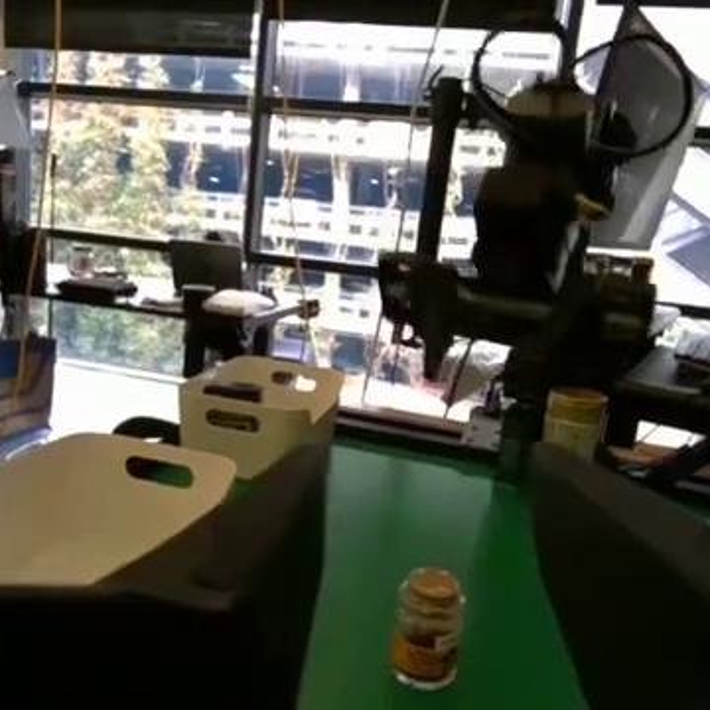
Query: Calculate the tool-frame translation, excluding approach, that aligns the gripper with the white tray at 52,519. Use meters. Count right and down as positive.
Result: -0.230, 0.210
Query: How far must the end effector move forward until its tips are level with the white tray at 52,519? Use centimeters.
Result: 29.7
